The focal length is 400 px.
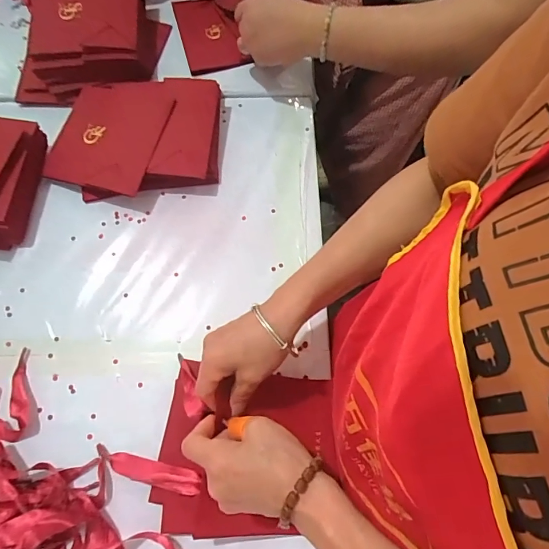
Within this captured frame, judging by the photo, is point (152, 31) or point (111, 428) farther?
point (152, 31)

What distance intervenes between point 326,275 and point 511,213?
180 mm

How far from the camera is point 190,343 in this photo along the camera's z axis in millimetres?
437

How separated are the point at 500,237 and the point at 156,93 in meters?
0.479

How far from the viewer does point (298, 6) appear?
452 mm

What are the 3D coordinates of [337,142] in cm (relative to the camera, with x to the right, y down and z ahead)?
(11.5, -24.3, 73.0)

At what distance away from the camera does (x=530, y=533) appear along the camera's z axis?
141 millimetres

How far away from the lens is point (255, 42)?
47.4 centimetres

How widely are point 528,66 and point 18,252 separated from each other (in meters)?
0.524

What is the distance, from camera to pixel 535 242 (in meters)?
0.154

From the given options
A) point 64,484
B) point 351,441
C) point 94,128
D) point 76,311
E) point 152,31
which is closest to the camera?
point 351,441

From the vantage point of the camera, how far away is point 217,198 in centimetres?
49.7

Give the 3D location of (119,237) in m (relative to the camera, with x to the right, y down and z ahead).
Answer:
(-0.188, -0.045, 0.481)

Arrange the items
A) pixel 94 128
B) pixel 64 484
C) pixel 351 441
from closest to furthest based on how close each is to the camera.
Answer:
1. pixel 351 441
2. pixel 64 484
3. pixel 94 128

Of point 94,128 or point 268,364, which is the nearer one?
point 268,364

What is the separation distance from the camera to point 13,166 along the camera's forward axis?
0.470 metres

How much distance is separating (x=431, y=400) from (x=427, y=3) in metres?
0.428

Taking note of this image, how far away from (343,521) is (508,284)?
0.203 m

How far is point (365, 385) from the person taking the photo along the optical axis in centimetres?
28.6

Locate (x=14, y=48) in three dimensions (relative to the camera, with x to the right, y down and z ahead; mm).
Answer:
(-382, -332, 581)

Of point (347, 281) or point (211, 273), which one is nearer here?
point (347, 281)

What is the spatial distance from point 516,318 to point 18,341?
47.8 centimetres

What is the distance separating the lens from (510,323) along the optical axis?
156mm
